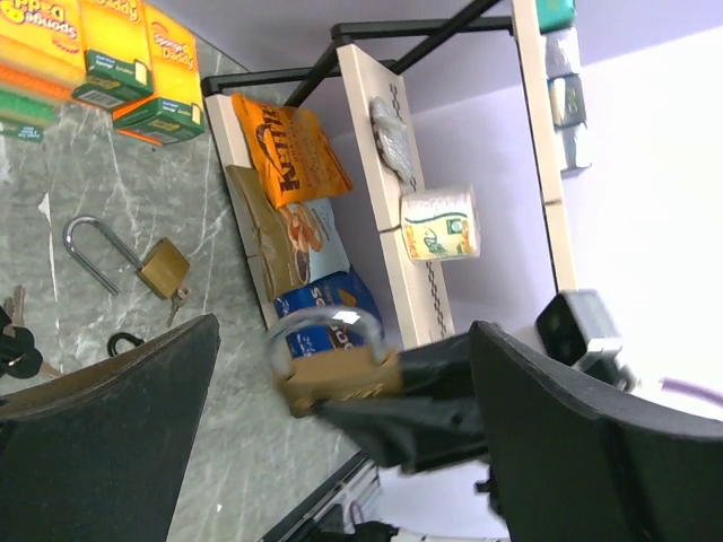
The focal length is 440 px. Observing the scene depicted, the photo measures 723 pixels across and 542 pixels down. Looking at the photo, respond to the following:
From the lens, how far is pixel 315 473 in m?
0.739

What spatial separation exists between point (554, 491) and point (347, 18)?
2.282 feet

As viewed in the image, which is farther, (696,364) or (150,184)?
(696,364)

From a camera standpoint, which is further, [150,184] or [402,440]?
[150,184]

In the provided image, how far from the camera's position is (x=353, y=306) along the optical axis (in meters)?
0.821

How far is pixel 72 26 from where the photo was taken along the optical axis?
36.9 centimetres

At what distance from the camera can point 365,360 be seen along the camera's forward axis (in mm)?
239

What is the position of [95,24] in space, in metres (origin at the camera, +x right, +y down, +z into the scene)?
(-0.237, -0.223, 0.391)

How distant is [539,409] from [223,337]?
21.34 inches

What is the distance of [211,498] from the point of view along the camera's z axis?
0.520 metres

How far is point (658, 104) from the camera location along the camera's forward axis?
746mm

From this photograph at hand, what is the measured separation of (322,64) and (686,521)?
25.91 inches

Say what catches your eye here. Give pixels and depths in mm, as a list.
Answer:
- padlock [339, 369]: 234 mm

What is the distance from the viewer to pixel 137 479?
0.096 metres

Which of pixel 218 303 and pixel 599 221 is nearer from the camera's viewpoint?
pixel 218 303

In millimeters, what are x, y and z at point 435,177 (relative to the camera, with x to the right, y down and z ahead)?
(153, -195, 899)

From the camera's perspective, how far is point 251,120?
62.3cm

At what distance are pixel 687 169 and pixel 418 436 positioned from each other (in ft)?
2.484
